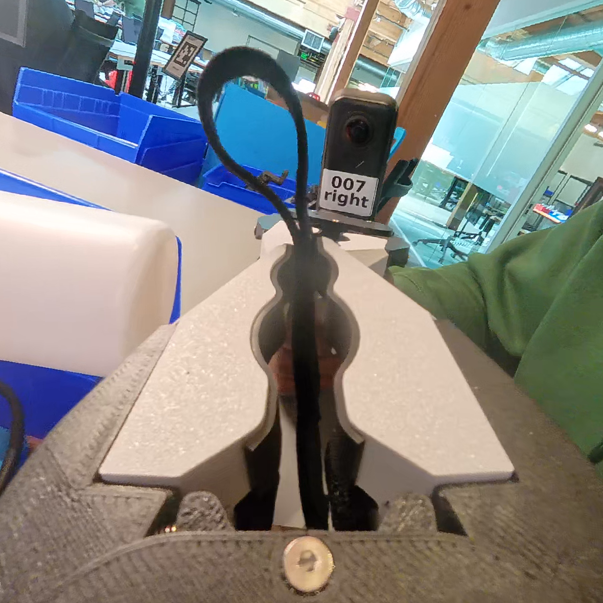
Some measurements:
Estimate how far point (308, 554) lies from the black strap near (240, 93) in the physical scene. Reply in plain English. Close to 92 centimeters.
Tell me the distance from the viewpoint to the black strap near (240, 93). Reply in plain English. Close to 84 centimeters.
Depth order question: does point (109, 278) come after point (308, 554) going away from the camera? Yes
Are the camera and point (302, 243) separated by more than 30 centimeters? No
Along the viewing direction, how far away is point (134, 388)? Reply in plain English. It's about 8 centimeters away.
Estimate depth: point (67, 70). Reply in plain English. About 195 centimeters from the camera.
